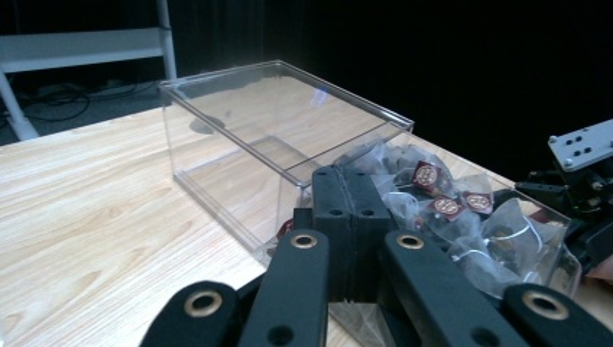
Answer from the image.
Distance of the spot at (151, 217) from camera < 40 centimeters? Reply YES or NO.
YES.
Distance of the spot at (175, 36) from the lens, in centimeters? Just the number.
189.7
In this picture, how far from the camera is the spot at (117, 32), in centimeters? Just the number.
150.1
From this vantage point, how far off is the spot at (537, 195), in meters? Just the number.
0.339
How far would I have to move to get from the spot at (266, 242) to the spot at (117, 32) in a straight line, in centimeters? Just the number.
169.0
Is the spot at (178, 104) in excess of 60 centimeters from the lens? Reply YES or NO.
NO.
